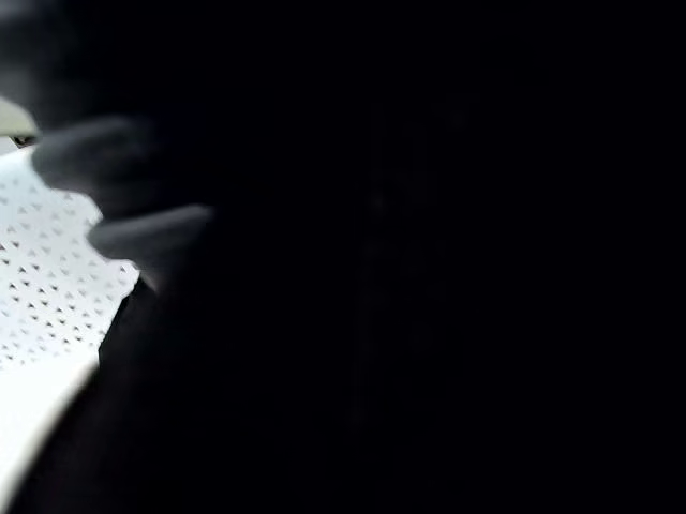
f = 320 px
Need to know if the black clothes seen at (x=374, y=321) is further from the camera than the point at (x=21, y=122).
no
